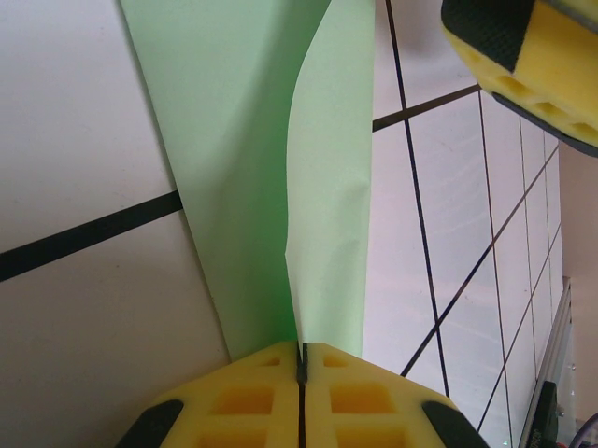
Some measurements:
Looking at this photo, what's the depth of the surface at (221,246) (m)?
0.083 m

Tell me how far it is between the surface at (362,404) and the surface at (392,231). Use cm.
8.3 cm

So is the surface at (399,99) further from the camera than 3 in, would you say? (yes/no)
Yes

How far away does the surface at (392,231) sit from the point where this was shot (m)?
0.144 m

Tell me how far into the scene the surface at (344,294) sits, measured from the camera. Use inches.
4.6 in

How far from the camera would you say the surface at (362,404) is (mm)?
71 mm

